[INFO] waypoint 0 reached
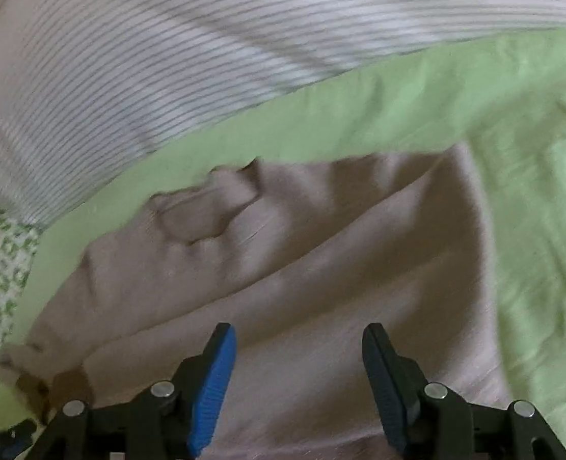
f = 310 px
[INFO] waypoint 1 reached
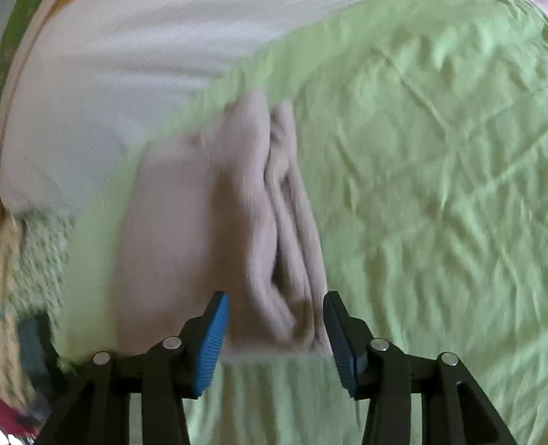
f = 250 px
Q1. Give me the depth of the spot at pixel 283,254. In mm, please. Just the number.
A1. 149

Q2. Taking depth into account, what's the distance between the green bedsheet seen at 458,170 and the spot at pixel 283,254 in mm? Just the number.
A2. 128

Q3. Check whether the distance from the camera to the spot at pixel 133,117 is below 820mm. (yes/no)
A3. Yes

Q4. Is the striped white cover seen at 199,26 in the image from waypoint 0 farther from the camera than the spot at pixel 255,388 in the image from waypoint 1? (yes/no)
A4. Yes

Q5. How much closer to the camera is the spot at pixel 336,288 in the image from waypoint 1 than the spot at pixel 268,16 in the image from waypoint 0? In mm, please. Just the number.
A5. 77

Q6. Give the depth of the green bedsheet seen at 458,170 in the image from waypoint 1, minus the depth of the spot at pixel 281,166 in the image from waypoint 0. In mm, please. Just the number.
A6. -140

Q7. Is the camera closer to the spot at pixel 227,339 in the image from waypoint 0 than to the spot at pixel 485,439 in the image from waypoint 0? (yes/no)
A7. No

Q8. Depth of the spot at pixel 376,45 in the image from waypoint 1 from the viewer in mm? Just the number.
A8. 206

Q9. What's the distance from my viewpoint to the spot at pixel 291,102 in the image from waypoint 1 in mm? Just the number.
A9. 244

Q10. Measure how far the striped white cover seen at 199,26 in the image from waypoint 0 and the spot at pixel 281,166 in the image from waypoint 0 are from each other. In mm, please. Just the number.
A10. 150

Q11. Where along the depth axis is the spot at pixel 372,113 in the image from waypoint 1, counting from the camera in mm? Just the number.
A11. 179

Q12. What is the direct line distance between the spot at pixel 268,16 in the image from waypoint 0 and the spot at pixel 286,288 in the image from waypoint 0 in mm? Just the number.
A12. 219

